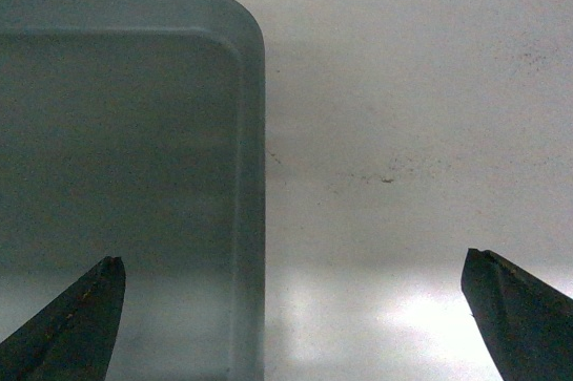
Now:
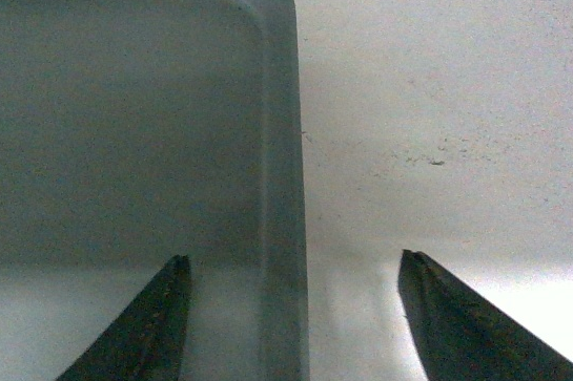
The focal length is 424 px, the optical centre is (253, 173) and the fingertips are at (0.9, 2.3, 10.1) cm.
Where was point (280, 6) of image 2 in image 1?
[251, 43]
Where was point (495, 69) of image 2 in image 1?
[443, 96]
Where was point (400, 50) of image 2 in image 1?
[360, 80]
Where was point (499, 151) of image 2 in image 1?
[442, 169]
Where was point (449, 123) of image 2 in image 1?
[399, 145]
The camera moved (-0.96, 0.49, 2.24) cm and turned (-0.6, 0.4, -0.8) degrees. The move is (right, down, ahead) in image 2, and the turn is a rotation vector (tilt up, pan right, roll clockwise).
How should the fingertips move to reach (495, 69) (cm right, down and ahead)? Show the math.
In image 1: (443, 96)
Lens distortion: small
With the camera's turn undone = (443, 96) rotated by (0.6, -0.4, 0.8) degrees = (441, 94)
Disparity in x = 441 - 495 = -54 px
Pixels from centre = 441 - 253 = 188 px
Depth = (focal length * move right - pixels from centre * move ahead) / disparity = (424 * (-0.96) - 188 * 2.24) / (-54) = (-407.04 - 421.12) / (-54) = -828.16 / (-54) = 15.3 cm
Right of the camera = (x - centre x) * depth / focal length = (495 - 253) * 15.3 / 424 = 8.7 cm
Down from the camera = (y - centre y) * depth / focal length = (69 - 173) * 15.3 / 424 = -3.8 cm
Offset = (right, down, depth) - fingertips = (8.7, -3.8, 15.3) - (0.9, 2.3, 10.1) = (7.8, -6.1, 5.2) cm
Is that point where the fingertips would close? no
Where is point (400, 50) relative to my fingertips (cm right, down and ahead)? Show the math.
In image 1: (360, 80)
Lens distortion: small
With the camera's turn undone = (360, 80) rotated by (0.6, -0.4, 0.8) degrees = (358, 77)
Disparity in x = 358 - 400 = -42 px
Pixels from centre = 358 - 253 = 105 px
Depth = (focal length * move right - pixels from centre * move ahead) / disparity = (424 * (-0.96) - 105 * 2.24) / (-42) = (-407.04 - 235.2) / (-42) = -642.24 / (-42) = 15.3 cm
Right of the camera = (x - centre x) * depth / focal length = (400 - 253) * 15.3 / 424 = 5.3 cm
Down from the camera = (y - centre y) * depth / focal length = (50 - 173) * 15.3 / 424 = -4.4 cm
Offset = (right, down, depth) - fingertips = (5.3, -4.4, 15.3) - (0.9, 2.3, 10.1) = (4.4, -6.7, 5.2) cm
Is that point where the fingertips would close? no
